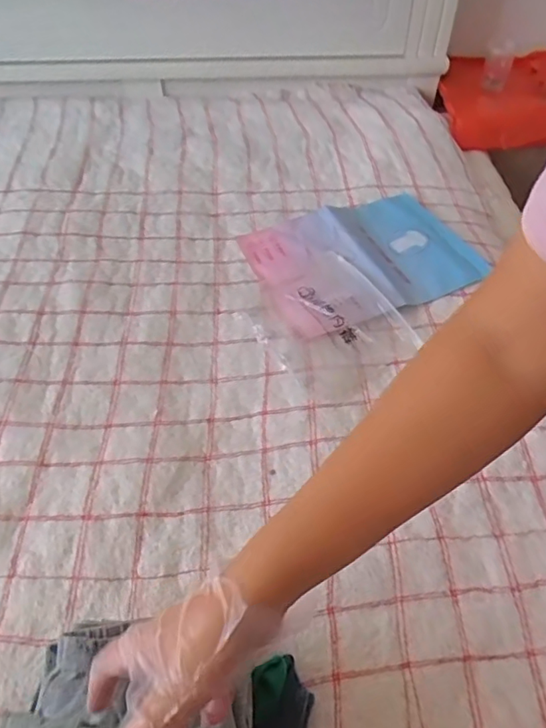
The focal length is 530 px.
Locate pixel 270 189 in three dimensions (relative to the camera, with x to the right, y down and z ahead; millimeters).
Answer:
(-6, -335, 1024)

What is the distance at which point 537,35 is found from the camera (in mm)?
1280

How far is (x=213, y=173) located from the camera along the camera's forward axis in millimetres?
1043

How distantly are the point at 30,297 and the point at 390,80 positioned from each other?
0.998 meters

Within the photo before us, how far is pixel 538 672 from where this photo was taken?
48.2 centimetres

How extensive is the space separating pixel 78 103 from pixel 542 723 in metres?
1.294

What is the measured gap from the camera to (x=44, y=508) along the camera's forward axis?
59.0 cm

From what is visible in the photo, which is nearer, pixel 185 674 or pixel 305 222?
pixel 185 674

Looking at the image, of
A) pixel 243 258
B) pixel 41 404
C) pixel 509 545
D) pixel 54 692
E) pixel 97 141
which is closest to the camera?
pixel 54 692

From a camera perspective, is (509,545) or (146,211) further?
(146,211)

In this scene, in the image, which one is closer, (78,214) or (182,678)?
(182,678)

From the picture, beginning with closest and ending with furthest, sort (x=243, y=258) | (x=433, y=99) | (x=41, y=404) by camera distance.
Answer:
(x=41, y=404), (x=243, y=258), (x=433, y=99)

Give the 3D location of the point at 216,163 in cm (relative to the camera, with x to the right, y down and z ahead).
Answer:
(-11.1, -39.6, 105.4)

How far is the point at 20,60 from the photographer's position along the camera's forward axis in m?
1.103

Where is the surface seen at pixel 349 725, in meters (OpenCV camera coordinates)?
(0.066, 0.310, 0.457)

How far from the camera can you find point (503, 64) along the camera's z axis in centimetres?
127.5

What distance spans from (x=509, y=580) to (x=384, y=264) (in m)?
0.501

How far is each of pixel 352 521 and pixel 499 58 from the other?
134.8 cm

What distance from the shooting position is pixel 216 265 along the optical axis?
86.2 centimetres

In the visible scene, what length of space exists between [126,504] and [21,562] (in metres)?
0.116

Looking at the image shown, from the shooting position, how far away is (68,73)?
1.139 meters

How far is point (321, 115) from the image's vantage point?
1218 millimetres

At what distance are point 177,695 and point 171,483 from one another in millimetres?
349
